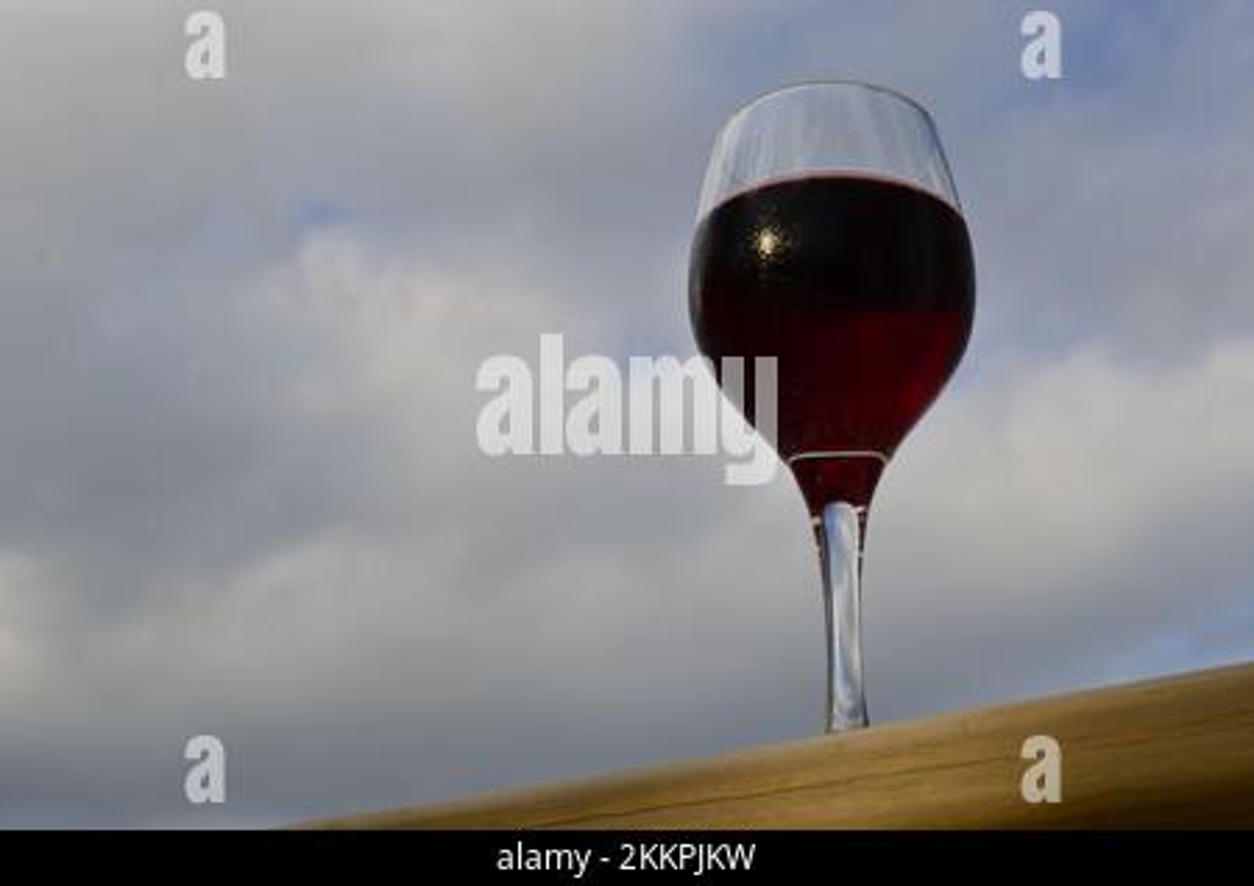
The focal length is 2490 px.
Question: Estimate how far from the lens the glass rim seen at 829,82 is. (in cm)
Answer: The glass rim seen at 829,82 sits about 73.1 cm away.

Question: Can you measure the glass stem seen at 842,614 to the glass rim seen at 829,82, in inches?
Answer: Looks like 6.7 in.

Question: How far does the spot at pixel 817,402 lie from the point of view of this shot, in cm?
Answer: About 70.9 cm.

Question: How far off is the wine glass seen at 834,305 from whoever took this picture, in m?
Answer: Roughly 0.696 m.

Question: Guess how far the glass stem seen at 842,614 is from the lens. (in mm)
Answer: 654 mm, roughly.

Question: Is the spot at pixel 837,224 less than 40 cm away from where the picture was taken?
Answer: no

